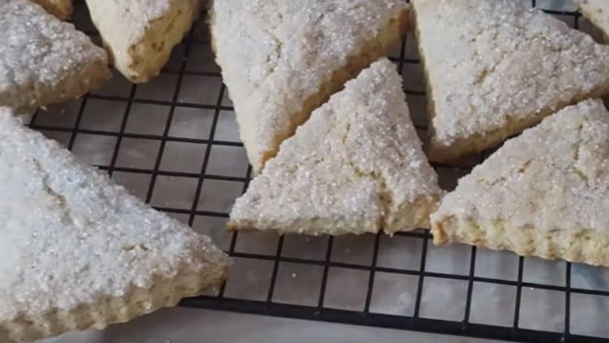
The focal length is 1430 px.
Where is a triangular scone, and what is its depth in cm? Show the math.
Location: (347, 168)
Edge pixels: (230, 228), (413, 127)
Apparent size = sqrt((413 - 230)^2 + (228 - 127)^2) = 209 px
True size: about 7.8 cm
Distance = focal length * true size / apparent size = 1430 * 7.8 / 209 = 53.4 cm
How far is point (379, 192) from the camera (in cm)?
52.8
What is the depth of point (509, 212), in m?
0.514
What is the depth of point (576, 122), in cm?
53.7
